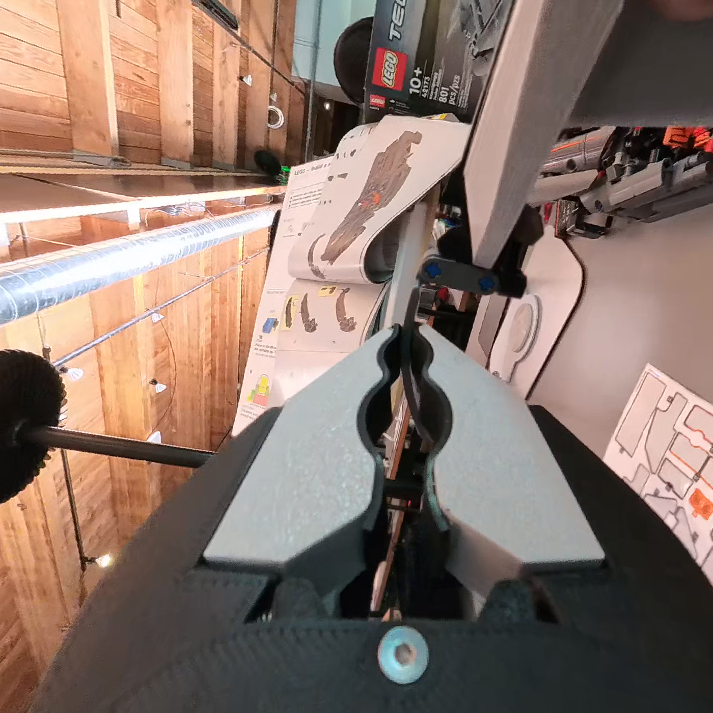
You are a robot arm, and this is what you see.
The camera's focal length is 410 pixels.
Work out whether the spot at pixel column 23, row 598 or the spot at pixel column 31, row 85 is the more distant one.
spot at pixel column 23, row 598
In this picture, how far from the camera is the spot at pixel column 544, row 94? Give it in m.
0.08
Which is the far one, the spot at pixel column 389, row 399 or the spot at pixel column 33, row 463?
spot at pixel column 33, row 463
